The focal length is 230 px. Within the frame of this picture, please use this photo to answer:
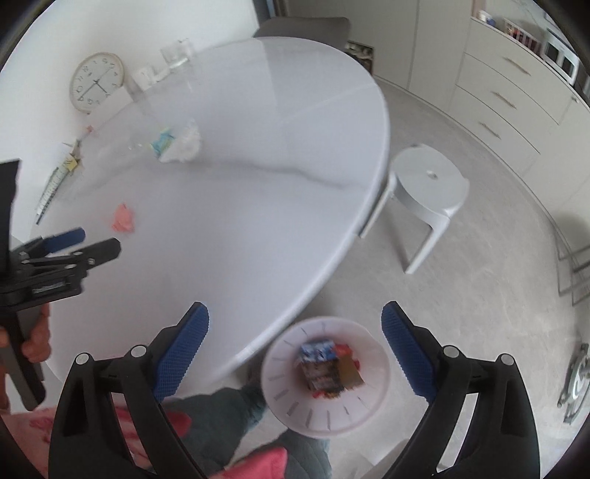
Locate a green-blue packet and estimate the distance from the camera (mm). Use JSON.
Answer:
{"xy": [162, 142], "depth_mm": 335}

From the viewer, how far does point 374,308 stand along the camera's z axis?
877 mm

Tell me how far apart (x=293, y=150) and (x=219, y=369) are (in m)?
0.281

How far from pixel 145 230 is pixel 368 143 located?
0.342 metres

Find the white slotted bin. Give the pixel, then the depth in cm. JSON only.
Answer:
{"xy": [284, 396], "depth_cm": 41.6}

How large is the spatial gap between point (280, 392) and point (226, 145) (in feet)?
1.599

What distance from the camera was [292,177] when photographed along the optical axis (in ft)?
0.898

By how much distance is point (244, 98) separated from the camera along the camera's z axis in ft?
1.242

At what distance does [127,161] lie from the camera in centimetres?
36.7

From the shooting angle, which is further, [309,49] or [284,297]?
[309,49]

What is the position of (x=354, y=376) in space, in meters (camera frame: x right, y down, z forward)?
(0.150, 0.331, 0.481)

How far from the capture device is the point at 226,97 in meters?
0.395

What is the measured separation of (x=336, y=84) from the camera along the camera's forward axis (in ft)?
1.192

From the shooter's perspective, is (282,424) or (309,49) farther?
(282,424)

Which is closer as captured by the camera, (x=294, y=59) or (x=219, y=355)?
(x=219, y=355)

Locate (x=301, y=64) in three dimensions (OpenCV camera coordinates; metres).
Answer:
(0.018, -0.431, 0.424)

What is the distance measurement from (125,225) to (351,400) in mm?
578

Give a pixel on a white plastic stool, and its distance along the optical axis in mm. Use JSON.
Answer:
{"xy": [428, 188], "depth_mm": 595}

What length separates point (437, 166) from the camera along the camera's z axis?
62.6 cm

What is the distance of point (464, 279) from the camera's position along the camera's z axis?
2.806 ft
